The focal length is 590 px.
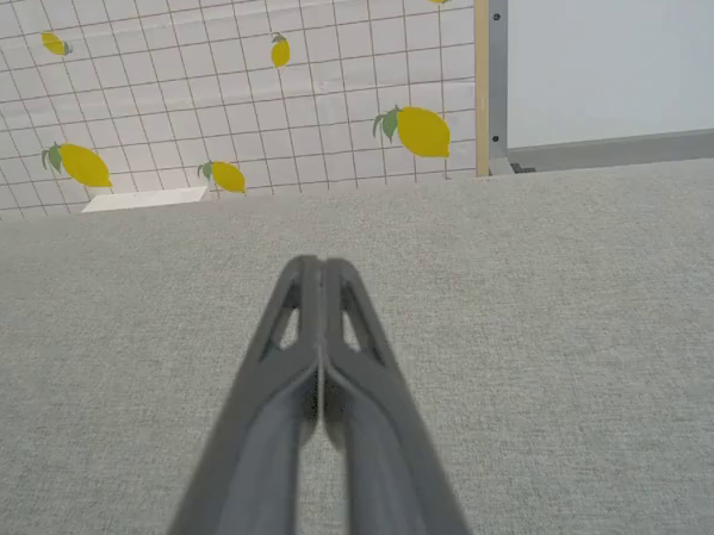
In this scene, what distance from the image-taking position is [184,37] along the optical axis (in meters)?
0.776

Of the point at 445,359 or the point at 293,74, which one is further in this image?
the point at 293,74

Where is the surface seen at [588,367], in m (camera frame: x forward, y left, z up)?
(0.264, -0.097, -0.042)

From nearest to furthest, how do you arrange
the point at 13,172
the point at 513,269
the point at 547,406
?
the point at 547,406
the point at 513,269
the point at 13,172

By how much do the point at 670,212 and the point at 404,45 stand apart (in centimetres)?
50.1

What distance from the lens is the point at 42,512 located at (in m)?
0.219

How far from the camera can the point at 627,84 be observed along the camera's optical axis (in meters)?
0.921

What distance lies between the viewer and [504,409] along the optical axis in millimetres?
250

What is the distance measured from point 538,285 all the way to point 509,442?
0.099 meters

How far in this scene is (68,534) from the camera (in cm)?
21.1

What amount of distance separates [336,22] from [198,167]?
308mm

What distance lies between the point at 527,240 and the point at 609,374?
104 millimetres

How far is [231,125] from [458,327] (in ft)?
2.128

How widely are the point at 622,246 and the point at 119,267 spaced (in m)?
0.291

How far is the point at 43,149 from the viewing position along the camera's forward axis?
88.7cm

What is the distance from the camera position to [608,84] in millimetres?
925

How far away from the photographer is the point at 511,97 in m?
0.949

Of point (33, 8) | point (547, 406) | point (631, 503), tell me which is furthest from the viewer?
point (33, 8)

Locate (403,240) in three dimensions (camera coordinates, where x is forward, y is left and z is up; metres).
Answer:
(0.354, -0.027, 0.017)

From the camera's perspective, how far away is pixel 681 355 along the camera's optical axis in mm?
265

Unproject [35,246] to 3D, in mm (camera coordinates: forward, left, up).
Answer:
(402, 231, 15)

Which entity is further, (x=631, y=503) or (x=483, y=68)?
(x=483, y=68)

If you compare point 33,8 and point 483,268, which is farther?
point 33,8
